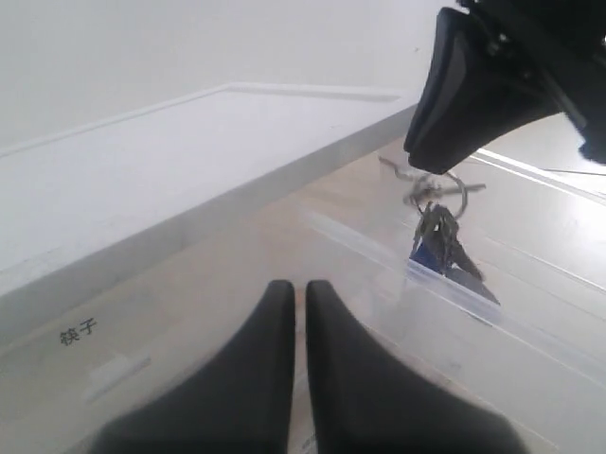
Question: Give the depth of the spot at pixel column 588, row 270 relative to the camera.
Answer: 48.7 centimeters.

Question: Distance from the spot at pixel column 159, row 22 to the spot at pixel column 496, row 293?
Answer: 47.9 centimeters.

Question: How much distance separates the camera from the spot at pixel column 159, row 22?
Answer: 54.9 centimeters.

Question: Camera-to-spot at pixel column 496, row 293 range?
Answer: 47.5 centimeters.

Question: From the spot at pixel column 219, row 36, how far is the spot at pixel column 588, row 270?
Answer: 51.9 centimeters.

Question: From the spot at pixel column 383, row 135, how far is the spot at pixel column 232, row 67?
Answer: 43.4 centimeters.

